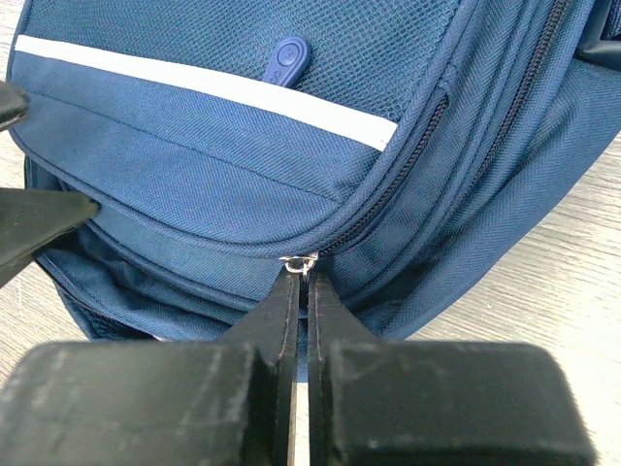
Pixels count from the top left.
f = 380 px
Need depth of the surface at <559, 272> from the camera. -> 19.2 centimeters.
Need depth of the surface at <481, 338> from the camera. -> 20.0 centimeters.
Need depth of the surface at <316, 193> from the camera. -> 12.0 centimeters.
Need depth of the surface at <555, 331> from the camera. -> 19.0 centimeters.
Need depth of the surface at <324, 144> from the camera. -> 11.8 centimeters.
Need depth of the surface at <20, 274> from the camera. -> 31.9 centimeters.
